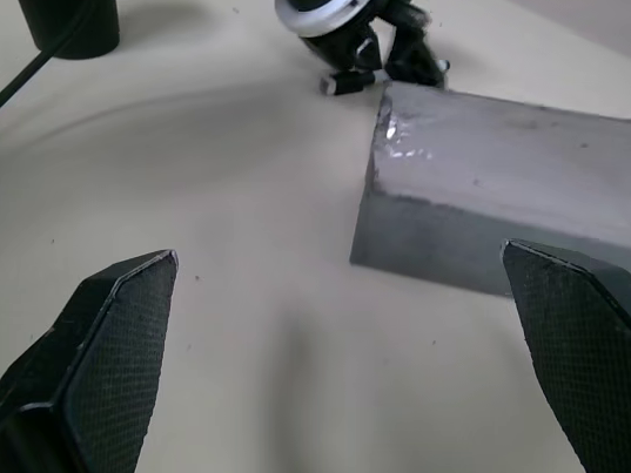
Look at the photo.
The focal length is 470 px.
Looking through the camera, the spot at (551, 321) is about 8.4 cm away.
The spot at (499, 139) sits 25.9 cm from the camera.
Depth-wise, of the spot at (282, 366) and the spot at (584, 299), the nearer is the spot at (584, 299).
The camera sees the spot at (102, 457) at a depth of 6.2 cm.
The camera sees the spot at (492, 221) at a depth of 18.4 cm.
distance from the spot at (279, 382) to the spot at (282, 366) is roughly 0.6 cm
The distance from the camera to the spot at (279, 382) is 16.3 cm.
